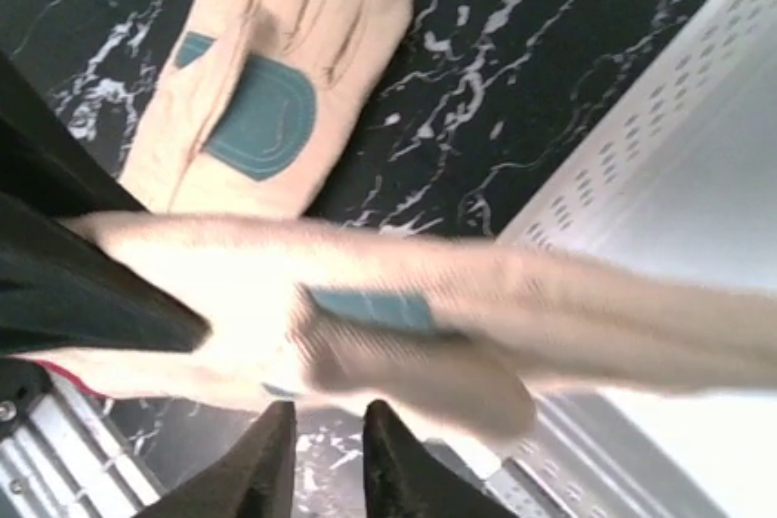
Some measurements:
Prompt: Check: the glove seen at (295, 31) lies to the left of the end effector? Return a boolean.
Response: true

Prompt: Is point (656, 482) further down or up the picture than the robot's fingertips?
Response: Down.

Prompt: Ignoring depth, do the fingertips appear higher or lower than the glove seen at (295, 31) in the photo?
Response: Lower.

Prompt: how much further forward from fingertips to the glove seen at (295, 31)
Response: 0.32 meters forward.

